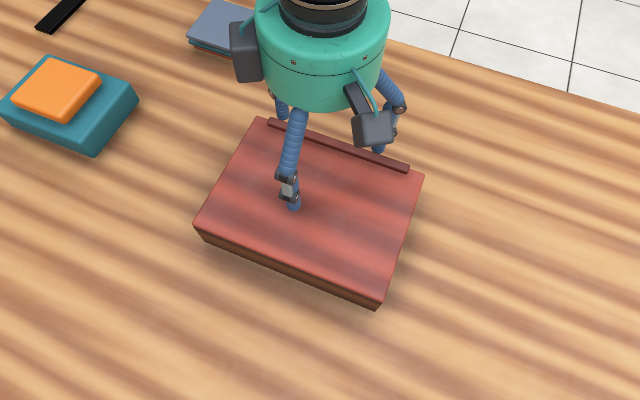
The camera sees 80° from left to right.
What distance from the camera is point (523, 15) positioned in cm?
179.2

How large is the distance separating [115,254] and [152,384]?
156mm

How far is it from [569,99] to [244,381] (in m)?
0.59

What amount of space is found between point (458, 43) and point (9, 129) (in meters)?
1.68

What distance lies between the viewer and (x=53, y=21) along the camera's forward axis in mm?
613

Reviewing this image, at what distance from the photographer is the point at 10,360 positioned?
0.41 m

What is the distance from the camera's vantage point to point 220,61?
593mm

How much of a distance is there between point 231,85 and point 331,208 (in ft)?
0.90

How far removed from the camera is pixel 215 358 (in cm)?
41.0

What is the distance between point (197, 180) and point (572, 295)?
47.8 cm

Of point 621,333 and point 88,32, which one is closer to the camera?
point 621,333

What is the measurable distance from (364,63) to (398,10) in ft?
5.72

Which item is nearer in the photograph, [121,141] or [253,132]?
[253,132]

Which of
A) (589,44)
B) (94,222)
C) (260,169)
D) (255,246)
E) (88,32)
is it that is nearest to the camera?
(255,246)

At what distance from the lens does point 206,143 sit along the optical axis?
528 millimetres

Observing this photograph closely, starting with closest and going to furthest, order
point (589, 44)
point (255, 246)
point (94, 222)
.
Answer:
point (255, 246), point (94, 222), point (589, 44)

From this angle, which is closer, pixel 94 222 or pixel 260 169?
pixel 260 169

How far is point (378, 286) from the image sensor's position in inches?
15.28

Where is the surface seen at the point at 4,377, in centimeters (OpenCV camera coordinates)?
(-32.8, 18.5, 39.8)

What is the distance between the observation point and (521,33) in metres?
1.74

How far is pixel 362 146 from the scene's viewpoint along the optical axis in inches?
10.72

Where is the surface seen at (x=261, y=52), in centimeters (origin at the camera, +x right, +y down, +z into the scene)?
(-4.4, -11.1, 28.8)

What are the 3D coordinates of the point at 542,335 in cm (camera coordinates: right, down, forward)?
(24.7, 15.1, 42.6)
